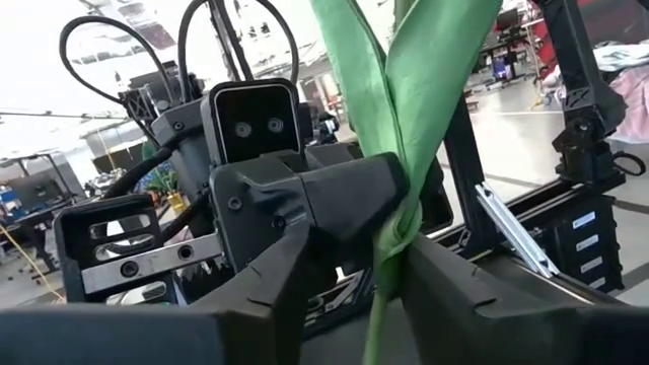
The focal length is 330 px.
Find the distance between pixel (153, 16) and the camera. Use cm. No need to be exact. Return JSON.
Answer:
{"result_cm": 389}
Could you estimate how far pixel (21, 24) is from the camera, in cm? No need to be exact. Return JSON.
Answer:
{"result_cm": 355}
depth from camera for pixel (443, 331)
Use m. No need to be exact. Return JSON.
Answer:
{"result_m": 0.07}
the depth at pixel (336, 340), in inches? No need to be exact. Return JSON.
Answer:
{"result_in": 17}
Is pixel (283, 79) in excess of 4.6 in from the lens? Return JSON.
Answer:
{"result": true}
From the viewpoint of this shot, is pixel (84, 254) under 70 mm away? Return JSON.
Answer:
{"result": false}
